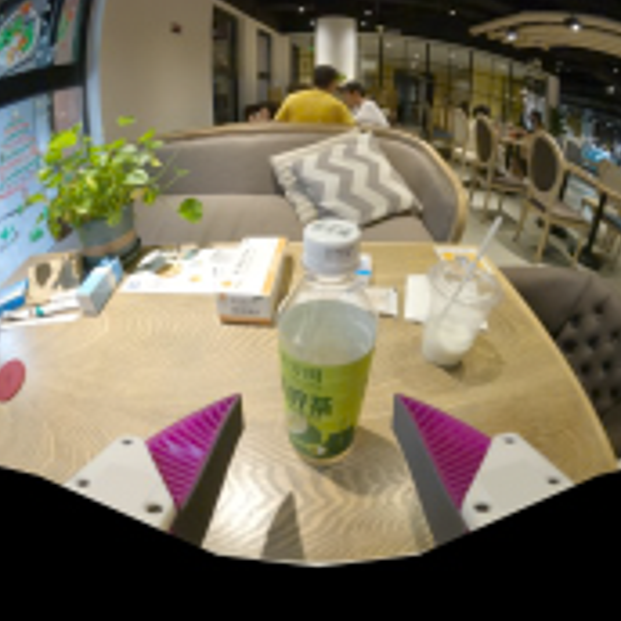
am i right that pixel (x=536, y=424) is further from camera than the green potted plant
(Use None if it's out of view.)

No.

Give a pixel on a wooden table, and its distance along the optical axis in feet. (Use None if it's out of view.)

(x=131, y=384), 1.1 ft

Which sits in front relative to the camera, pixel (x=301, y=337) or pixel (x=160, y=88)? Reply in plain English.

Weighing pixel (x=301, y=337) against pixel (x=160, y=88) for camera distance, the nearer is pixel (x=301, y=337).

